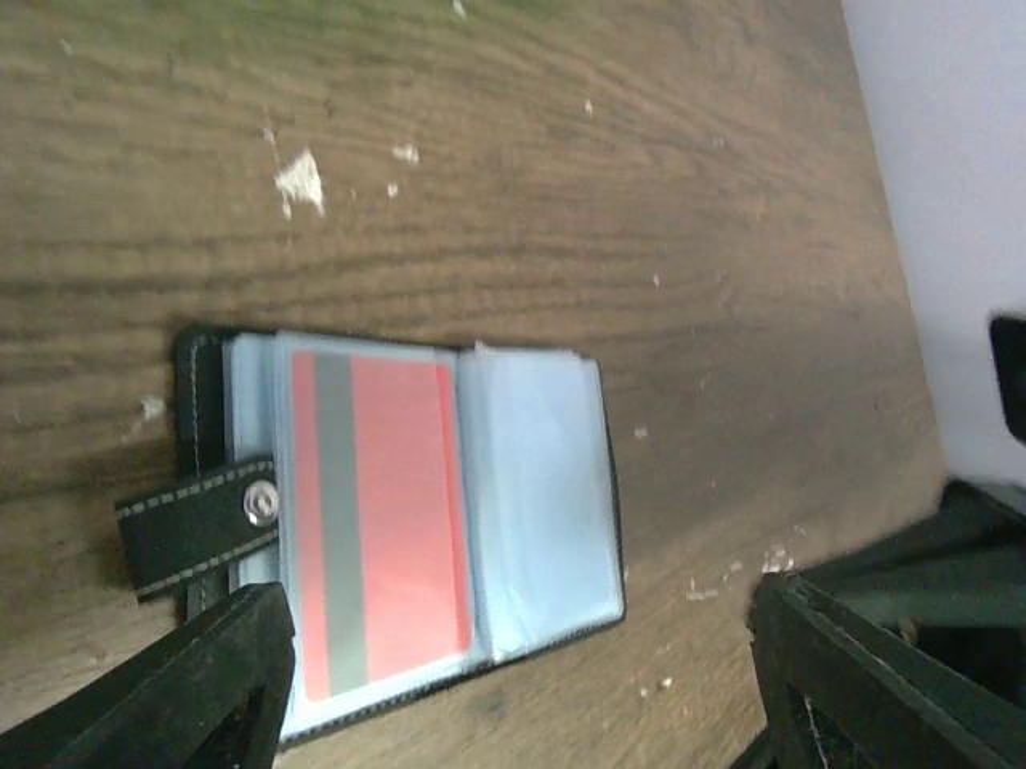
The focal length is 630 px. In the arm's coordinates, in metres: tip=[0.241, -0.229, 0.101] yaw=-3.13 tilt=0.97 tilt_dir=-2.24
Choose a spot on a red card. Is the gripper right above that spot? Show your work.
Red card: pixel (382, 521)
Spot straight below the gripper: (303, 596)
Gap right in the image: about 0.021 m
Gap up in the image: about 0.018 m
Image right, in the arm's axes = (cos(yaw), sin(yaw)) = (cos(-3.13), sin(-3.13)) = (-1.000, -0.012)
Image up, in the arm's axes = (-sin(yaw), cos(yaw)) = (0.012, -1.000)
Move = gap right * image right + gap up * image up = 0.021 * (-1.000, -0.012) + 0.018 * (0.012, -1.000) = (-0.021, -0.018) m
Target = tip + move = (0.241, -0.229) + (-0.021, -0.018) = (0.220, -0.247) m
Distance to move = sqrt((-0.021)^2 + (-0.018)^2) = 0.028 m
Lined up (within 0.02 m)? 0.028 >= 0.02, so no
